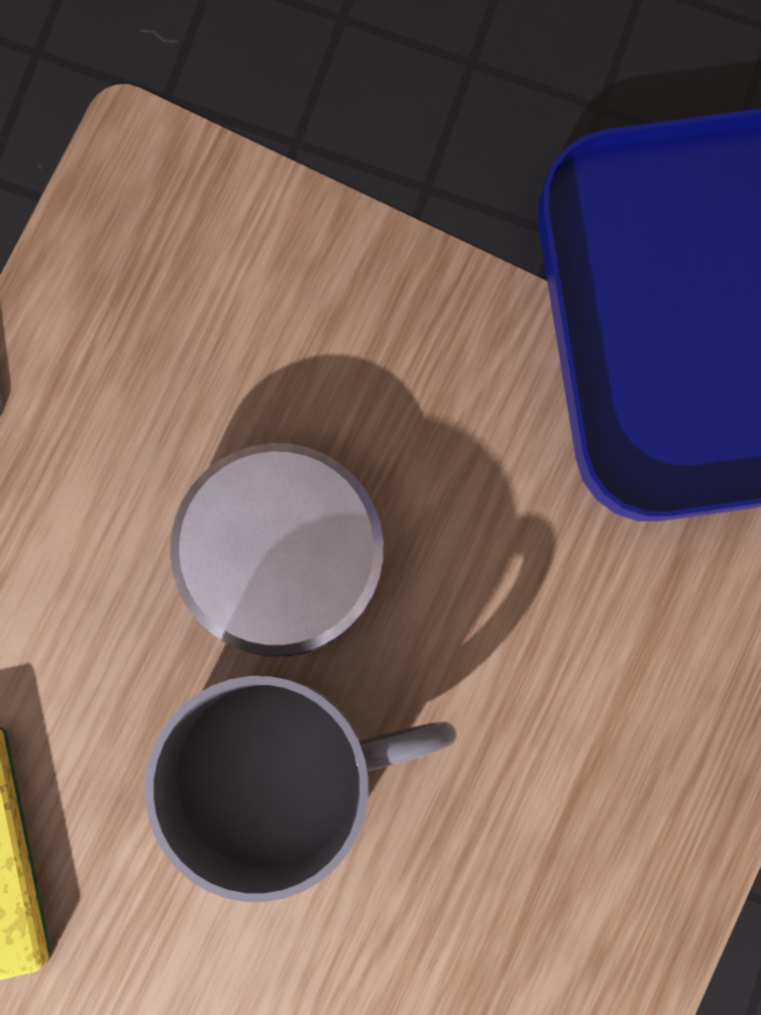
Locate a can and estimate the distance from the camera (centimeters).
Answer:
(276, 549), 62.7 centimeters

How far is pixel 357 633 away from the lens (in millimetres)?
659

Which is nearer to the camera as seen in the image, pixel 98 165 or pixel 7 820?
pixel 7 820

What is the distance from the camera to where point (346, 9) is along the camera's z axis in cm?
69.0

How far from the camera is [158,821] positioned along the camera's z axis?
56.5cm

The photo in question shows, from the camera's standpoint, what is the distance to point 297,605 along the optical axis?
0.625 metres

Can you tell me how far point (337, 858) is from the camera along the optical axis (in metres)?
0.565

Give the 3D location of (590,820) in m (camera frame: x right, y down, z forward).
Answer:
(0.086, 0.129, 0.652)

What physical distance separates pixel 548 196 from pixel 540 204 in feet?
0.038

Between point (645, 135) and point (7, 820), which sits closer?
point (7, 820)

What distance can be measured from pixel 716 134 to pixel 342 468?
0.222 meters

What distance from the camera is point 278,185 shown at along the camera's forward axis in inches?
26.76

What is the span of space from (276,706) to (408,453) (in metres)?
0.119

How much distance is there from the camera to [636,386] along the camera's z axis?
670 millimetres

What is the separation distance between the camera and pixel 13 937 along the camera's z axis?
0.618 m

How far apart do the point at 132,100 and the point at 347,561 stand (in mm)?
225

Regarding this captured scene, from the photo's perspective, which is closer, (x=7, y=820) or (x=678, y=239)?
(x=7, y=820)

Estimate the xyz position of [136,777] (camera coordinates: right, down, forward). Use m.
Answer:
(-0.100, 0.111, 0.650)
